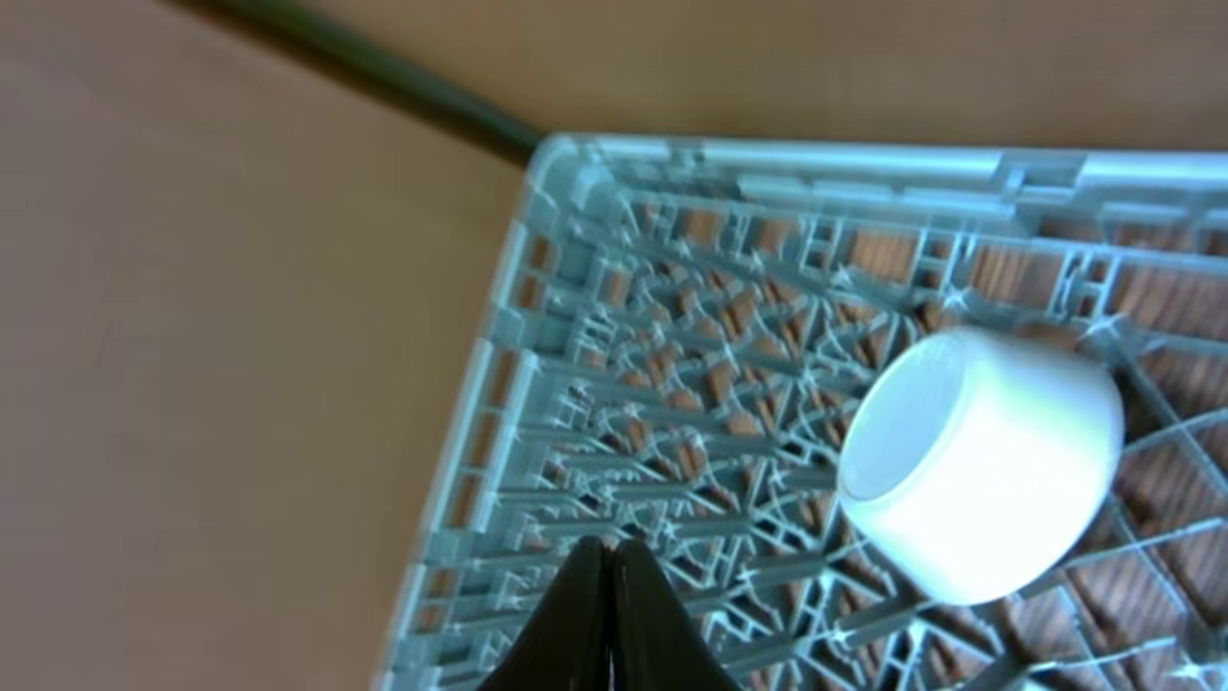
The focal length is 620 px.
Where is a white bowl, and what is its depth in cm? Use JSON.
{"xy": [979, 461], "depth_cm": 21.8}
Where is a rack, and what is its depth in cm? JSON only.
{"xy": [634, 384], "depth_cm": 48.8}
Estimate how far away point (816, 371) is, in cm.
38.6
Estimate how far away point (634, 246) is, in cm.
51.8
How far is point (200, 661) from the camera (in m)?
0.471
